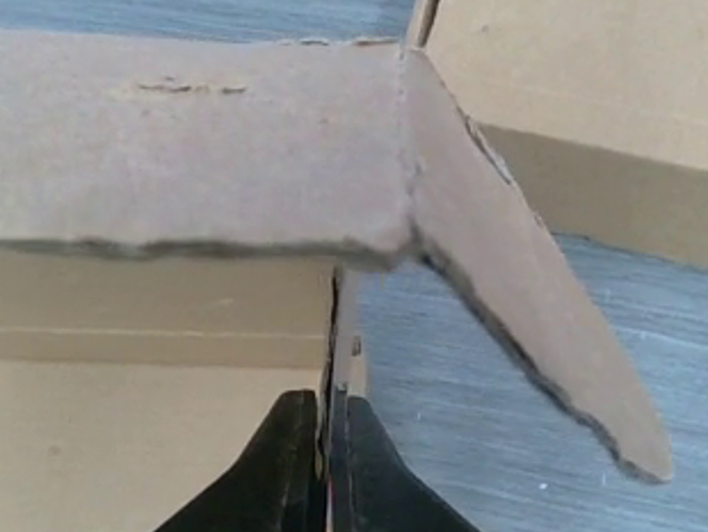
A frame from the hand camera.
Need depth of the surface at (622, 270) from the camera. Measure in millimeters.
363mm
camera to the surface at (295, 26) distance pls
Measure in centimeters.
40.6cm
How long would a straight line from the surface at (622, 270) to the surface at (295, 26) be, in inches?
7.0in
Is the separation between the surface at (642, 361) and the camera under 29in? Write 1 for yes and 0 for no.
1
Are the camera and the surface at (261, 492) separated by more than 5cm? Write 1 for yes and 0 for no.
1
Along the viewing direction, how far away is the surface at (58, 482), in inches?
12.7in
